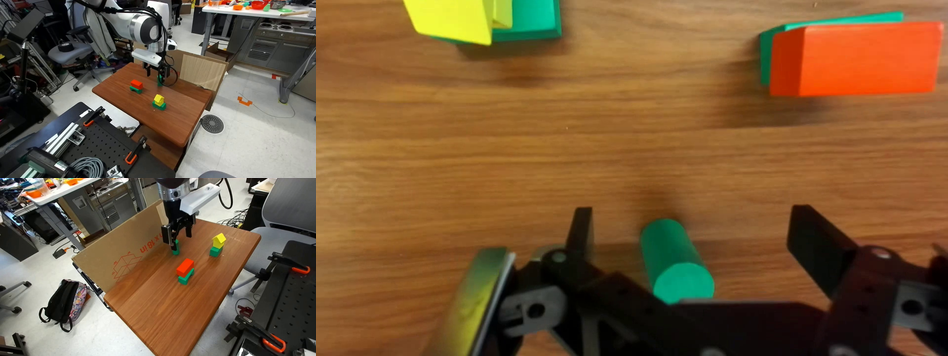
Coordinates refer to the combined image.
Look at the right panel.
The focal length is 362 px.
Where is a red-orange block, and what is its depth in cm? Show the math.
Pixel: (864, 59)
Endpoints: (855, 24), (857, 95)
Size in pixels = sqrt((857 - 855)^2 + (95 - 24)^2) = 71 px
True size: about 2.9 cm
Distance from the camera = focal length * true size / size in pixels = 362 * 2.9 / 71 = 14.8 cm
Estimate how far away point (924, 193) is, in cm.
23.0
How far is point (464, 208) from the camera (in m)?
0.22
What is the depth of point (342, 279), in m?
0.22
